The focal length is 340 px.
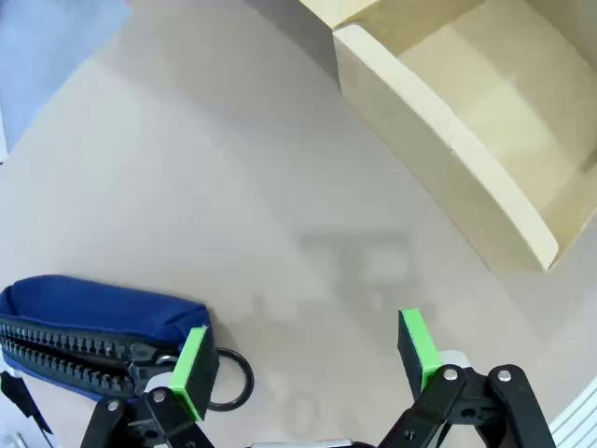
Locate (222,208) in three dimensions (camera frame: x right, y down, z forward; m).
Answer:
(-0.061, -0.016, 0.266)

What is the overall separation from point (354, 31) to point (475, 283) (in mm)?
195

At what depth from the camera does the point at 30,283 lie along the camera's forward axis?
23.3 centimetres

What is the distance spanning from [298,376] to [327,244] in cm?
10.5

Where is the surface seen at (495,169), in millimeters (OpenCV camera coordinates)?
(104, -31, 156)

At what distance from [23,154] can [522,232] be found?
505 mm

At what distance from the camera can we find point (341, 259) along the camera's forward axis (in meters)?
0.248

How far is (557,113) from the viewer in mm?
229

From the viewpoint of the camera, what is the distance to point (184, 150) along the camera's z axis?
278 mm

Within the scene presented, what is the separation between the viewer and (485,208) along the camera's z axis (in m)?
0.173

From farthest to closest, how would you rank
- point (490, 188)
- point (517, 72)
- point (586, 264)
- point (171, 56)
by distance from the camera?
point (171, 56) > point (517, 72) > point (586, 264) > point (490, 188)

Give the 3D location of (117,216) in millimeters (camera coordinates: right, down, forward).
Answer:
(-168, -12, 282)

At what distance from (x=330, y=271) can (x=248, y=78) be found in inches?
7.04

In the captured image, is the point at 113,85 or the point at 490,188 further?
the point at 113,85

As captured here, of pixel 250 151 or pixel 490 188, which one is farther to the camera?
pixel 250 151

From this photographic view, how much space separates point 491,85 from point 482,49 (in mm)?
38

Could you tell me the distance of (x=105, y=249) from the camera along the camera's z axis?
280 mm

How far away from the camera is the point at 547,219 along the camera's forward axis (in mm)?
217

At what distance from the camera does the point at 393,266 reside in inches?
9.49

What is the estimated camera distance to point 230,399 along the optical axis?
0.249m

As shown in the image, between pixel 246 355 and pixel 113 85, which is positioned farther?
pixel 113 85

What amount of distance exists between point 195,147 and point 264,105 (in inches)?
2.73

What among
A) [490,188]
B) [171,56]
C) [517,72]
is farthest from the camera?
[171,56]
